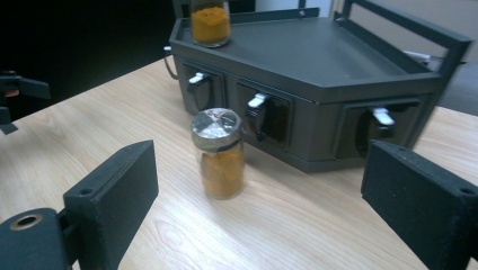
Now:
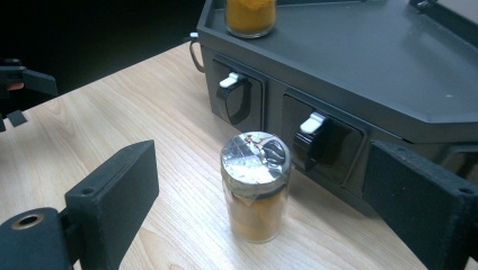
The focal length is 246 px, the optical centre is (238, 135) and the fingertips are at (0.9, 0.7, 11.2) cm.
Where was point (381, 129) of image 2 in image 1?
[301, 98]
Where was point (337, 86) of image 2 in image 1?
[272, 72]
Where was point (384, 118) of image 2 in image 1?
[303, 89]
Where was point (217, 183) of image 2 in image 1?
[192, 162]
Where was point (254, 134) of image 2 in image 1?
[215, 109]
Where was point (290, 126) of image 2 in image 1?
[243, 106]
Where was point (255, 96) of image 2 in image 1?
[217, 88]
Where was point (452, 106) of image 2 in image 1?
[346, 80]
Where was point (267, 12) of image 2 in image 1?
[223, 27]
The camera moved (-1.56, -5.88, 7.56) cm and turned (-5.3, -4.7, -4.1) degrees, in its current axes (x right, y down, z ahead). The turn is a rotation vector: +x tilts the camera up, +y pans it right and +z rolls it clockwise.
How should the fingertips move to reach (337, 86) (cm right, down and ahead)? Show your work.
Match in image 1: (272, 72)
Lens distortion: small
Without the rotation = (272, 72) rotated by (5.3, 4.7, 4.1) degrees = (300, 49)
Disparity in x = 300 − 337 = -37 px
Pixels from centre = 300 − 238 = 62 px
Depth = (focal length × move right − pixels from centre × move ahead) ÷ disparity = (246 × (-1.56) − 62 × 7.56) ÷ (-37) = (-383.76 − 468.72) ÷ (-37) = -852.48 ÷ (-37) = 23.0 cm
Right of the camera = (x − centre x) × depth ÷ focal length = (337 − 238) × 23.0 ÷ 246 = 9.3 cm
Down from the camera = (y − centre y) × depth ÷ focal length = (86 − 135) × 23.0 ÷ 246 = -4.6 cm
Offset = (right, down, depth) − fingertips = (9.3, -4.6, 23.0) − (0.9, 0.7, 11.2) = (8.4, -5.3, 11.8) cm
Between the fingers? no
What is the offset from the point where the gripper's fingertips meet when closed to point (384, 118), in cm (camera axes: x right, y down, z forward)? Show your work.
Match in image 1: (303, 89)
Lens distortion: small
Without the rotation = (303, 89) rotated by (5.3, 4.7, 4.1) degrees = (331, 69)
Disparity in x = 331 − 384 = -53 px
Pixels from centre = 331 − 238 = 93 px
Depth = (focal length × move right − pixels from centre × move ahead) ÷ disparity = (246 × (-1.56) − 93 × 7.56) ÷ (-53) = (-383.76 − 703.08) ÷ (-53) = -1086.84 ÷ (-53) = 20.5 cm
Right of the camera ≈ 12.3 cm
Down from the camera ≈ -1.4 cm
Offset = (right, down, depth) − fingertips = (12.3, -1.4, 20.5) − (0.9, 0.7, 11.2) = (11.4, -2.1, 9.3) cm
Between the fingers? no
